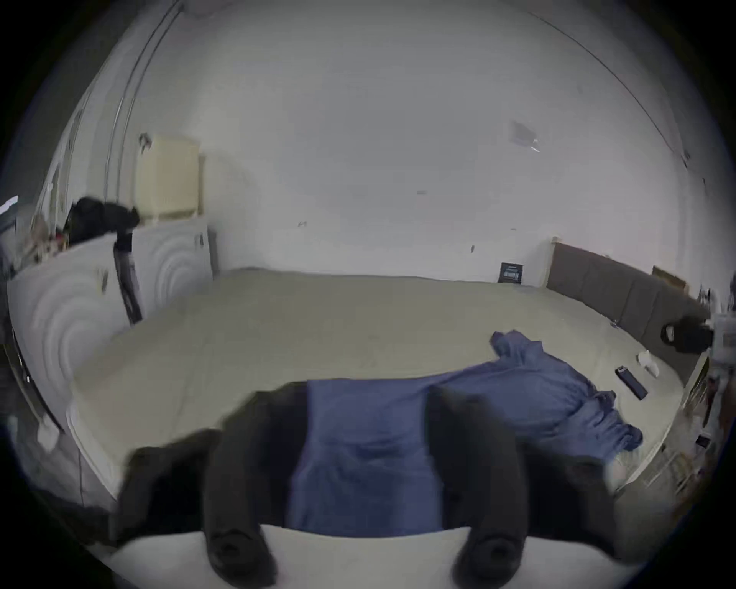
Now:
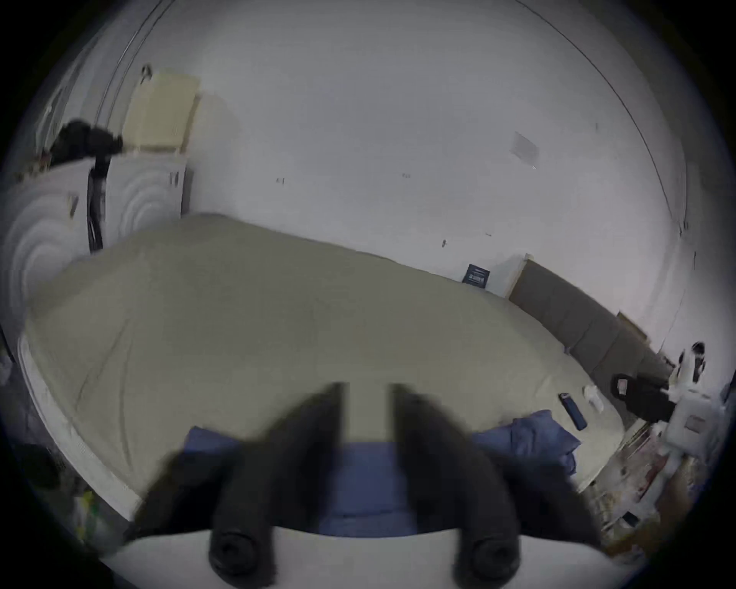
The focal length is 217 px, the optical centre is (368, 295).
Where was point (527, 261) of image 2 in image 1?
[555, 245]
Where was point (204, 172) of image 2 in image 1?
[227, 231]
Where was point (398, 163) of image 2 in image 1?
[408, 182]
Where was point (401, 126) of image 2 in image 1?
[401, 146]
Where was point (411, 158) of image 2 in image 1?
[419, 174]
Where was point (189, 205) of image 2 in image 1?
[218, 264]
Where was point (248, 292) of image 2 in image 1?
[300, 340]
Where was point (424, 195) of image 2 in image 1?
[441, 207]
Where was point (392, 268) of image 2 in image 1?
[428, 286]
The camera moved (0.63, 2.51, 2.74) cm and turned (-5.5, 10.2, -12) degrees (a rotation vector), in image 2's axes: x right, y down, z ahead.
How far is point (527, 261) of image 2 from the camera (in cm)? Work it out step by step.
In image 1: (555, 245)
Lens distortion: too large to triangulate
Depth by eye ~ 117.1 cm
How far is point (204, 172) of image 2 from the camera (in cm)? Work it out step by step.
In image 1: (227, 231)
Lens distortion: too large to triangulate
Depth by eye ~ 93.3 cm
